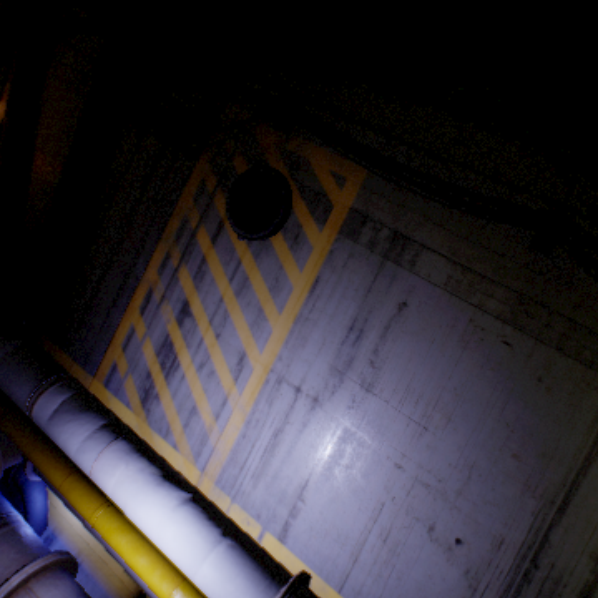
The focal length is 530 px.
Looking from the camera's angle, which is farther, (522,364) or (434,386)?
(434,386)

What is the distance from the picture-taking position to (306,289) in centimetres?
558

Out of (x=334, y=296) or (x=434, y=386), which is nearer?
(x=434, y=386)

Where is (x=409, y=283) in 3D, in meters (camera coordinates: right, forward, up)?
(1.08, 5.02, 0.17)

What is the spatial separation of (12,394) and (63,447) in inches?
33.9

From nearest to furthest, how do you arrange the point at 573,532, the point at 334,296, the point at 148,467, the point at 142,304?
the point at 573,532
the point at 148,467
the point at 334,296
the point at 142,304

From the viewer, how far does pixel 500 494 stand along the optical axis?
4586mm

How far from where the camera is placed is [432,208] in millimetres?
4917

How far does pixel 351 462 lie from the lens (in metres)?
5.28

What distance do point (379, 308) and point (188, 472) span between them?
2806mm

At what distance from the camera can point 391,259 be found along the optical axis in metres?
5.12

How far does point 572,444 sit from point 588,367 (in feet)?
2.09

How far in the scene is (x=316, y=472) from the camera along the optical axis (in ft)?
17.9

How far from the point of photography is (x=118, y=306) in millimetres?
6853

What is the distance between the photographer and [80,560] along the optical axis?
6865 millimetres

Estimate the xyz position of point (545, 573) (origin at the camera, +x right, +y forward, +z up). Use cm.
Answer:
(203, 441, -220)

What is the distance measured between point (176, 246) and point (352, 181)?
2.32 metres

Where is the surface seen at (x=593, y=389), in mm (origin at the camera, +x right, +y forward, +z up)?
(2435, 4218, -737)

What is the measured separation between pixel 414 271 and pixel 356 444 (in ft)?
5.68

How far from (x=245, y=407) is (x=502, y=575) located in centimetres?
285

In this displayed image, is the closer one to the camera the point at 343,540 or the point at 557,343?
the point at 557,343

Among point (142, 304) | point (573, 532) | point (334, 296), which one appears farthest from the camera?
point (142, 304)

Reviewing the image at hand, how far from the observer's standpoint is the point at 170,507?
4.82 meters
